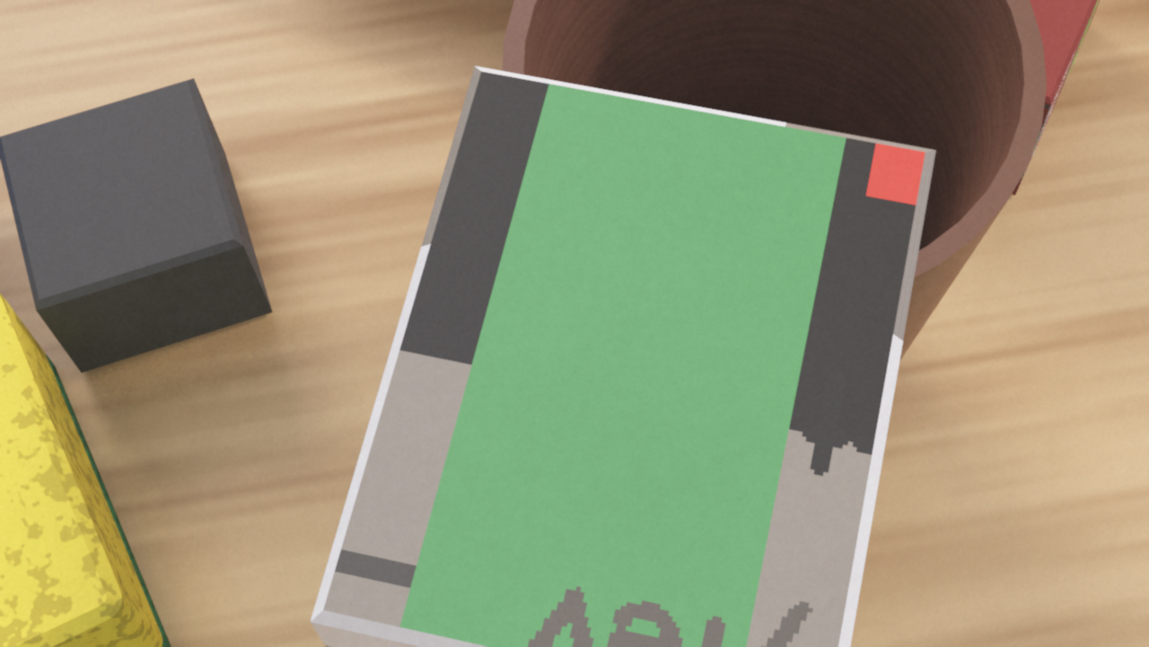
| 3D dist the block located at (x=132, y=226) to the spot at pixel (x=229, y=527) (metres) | 0.058 |
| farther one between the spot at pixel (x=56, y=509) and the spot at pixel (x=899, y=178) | spot at pixel (x=56, y=509) |
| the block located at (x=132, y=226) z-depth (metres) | 0.325 |
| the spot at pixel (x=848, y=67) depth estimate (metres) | 0.298 |
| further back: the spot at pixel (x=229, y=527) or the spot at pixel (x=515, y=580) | spot at pixel (x=229, y=527) |
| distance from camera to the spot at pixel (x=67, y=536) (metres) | 0.295 |
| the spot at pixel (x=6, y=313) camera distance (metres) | 0.314 |
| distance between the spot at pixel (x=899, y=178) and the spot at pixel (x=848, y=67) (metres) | 0.168 |
